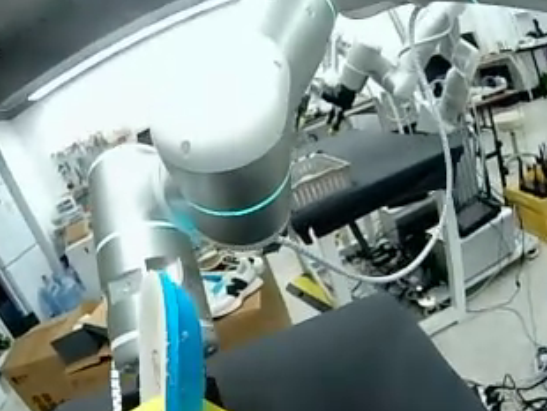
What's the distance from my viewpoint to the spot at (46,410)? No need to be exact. 5 ft
